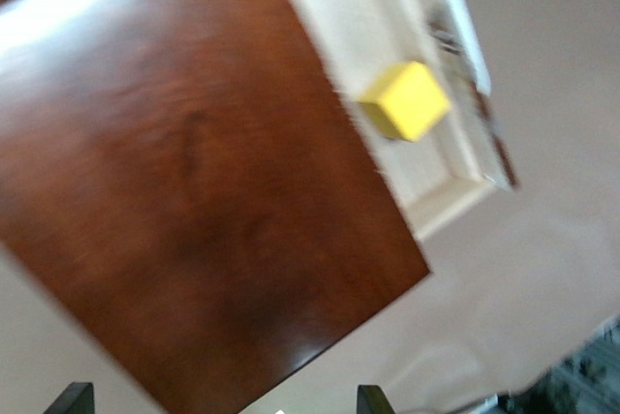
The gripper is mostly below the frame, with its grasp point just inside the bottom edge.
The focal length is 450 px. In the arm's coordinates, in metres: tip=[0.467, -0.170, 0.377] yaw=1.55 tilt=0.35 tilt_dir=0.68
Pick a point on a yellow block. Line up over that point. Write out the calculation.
Yellow block: at (406, 100)
Spot straight below the gripper: (184, 233)
Gap right in the picture ≈ 0.204 m
Gap up in the picture ≈ 0.080 m
Picture right, in the arm's axes = (cos(yaw), sin(yaw)) = (cos(1.55), sin(1.55)) = (0.021, 1.000)
Picture up, in the arm's axes = (-sin(yaw), cos(yaw)) = (-1.000, 0.021)
Move = gap right × picture right + gap up × picture up = 0.204 × (0.021, 1.000) + 0.080 × (-1.000, 0.021) = (-0.076, 0.206) m
Goal = tip + move = (0.467, -0.170) + (-0.076, 0.206) = (0.391, 0.036) m
Distance to move = √((-0.076)² + 0.206²) = 0.220 m
Lined up already (within 0.02 m)? 0.220 ≥ 0.02, so no
